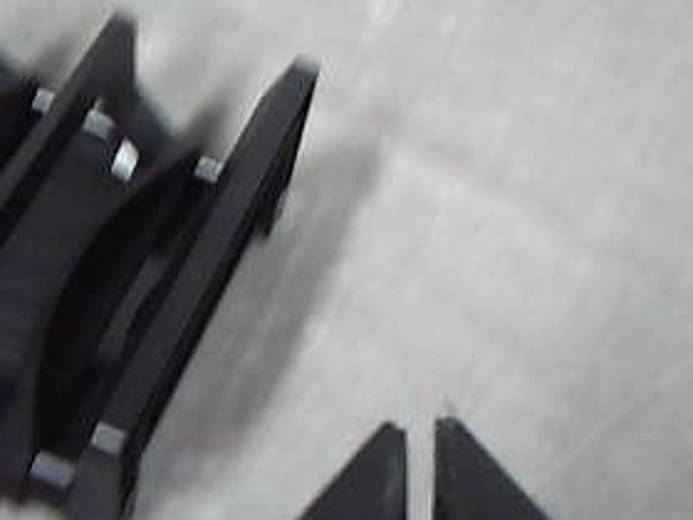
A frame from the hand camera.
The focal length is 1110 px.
Q: what depth is the surface at (11, 422) at
Report lengths in metres. Round it.
A: Approximately 0.30 metres.
Q: what is distance of the surface at (211, 112) to the camera
Report lengths in metres. Round it.
A: Approximately 0.39 metres.
Q: does the surface at (612, 43) sit closer to the lens than the surface at (582, 382) does
A: No.
Q: Camera-to-surface at (181, 496) range? Report lengths in metres. Round it.
A: Approximately 0.32 metres.
Q: What depth would a depth sensor at the camera report for the surface at (575, 439)? Report lengths in metres. Round it.
A: Approximately 0.35 metres.
